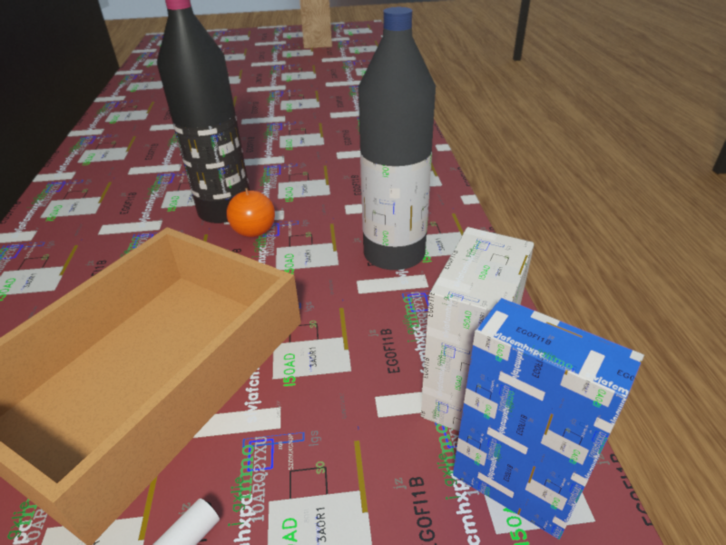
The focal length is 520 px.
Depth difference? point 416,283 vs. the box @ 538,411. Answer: About 0.321 m.
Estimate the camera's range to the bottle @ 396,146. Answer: About 0.589 m.
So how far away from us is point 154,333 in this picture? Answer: Looks like 0.618 m.
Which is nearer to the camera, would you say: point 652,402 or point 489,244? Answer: Point 489,244 is nearer.
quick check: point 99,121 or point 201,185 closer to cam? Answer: Should be point 201,185.
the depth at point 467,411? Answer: I'd say 0.406 m.
